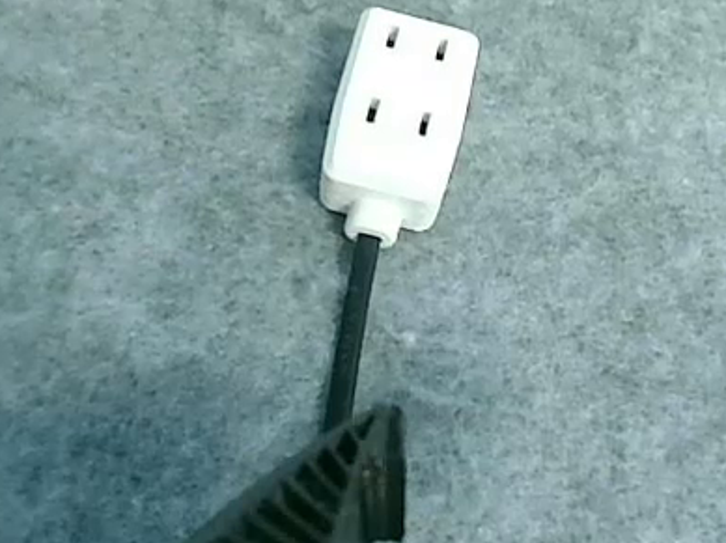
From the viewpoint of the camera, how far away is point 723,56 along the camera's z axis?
0.24 metres

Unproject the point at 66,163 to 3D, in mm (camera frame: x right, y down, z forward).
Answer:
(-66, -25, 202)

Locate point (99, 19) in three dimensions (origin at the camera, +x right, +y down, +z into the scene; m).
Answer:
(-0.065, -0.063, 0.222)

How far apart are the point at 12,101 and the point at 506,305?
124mm

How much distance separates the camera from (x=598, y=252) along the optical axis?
0.659 ft

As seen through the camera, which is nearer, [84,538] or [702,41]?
[84,538]

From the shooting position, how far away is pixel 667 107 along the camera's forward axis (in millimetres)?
223

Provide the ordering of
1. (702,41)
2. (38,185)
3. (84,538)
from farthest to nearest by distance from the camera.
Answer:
(702,41) > (38,185) > (84,538)

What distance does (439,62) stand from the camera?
0.661ft

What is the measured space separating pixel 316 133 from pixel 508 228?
54 mm

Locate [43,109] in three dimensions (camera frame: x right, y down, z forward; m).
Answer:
(-0.073, -0.038, 0.208)

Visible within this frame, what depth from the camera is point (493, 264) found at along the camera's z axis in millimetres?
197

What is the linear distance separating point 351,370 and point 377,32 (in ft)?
0.27

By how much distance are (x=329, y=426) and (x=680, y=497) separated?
0.08 metres

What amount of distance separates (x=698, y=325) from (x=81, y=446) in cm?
13.8

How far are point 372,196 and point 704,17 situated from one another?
0.13 meters

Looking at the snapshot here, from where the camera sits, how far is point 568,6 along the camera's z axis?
0.24 meters

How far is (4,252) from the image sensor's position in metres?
0.19

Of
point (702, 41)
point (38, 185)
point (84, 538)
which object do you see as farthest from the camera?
point (702, 41)

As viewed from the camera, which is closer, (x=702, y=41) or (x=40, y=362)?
(x=40, y=362)

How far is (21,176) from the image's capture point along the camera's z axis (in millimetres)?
199

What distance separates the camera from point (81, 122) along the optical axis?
20.7 cm
